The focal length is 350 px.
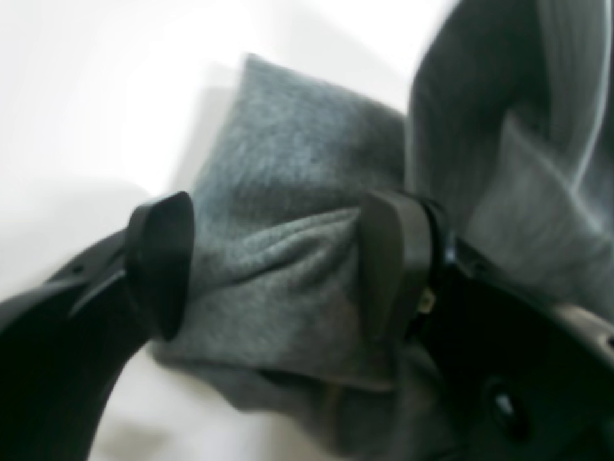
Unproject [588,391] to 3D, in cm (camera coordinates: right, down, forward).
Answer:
(4.2, 2.4, 5.4)

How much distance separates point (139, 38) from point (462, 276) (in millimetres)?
126

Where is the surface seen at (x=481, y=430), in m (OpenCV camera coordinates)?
(0.036, 0.042, 0.074)

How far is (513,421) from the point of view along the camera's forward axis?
6.7cm

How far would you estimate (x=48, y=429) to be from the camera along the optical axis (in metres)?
0.060

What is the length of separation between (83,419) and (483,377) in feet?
0.272

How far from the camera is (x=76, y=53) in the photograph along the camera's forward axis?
112mm

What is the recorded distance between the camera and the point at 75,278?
0.223 feet

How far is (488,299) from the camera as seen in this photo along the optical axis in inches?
2.77

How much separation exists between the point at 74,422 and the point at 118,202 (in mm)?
70

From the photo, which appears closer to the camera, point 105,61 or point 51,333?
point 51,333

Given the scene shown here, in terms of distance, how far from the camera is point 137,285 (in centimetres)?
7.6

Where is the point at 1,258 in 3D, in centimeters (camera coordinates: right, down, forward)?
(-9.7, 0.9, 10.3)

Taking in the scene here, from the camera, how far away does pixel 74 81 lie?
11.2 centimetres

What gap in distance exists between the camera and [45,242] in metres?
0.107

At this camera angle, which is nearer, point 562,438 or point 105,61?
point 562,438

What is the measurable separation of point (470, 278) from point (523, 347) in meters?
0.015

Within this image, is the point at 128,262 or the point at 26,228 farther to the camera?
the point at 26,228

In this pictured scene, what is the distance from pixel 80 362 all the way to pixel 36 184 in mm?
73

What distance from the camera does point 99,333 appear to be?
0.070 metres

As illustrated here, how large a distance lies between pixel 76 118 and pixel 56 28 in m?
0.031
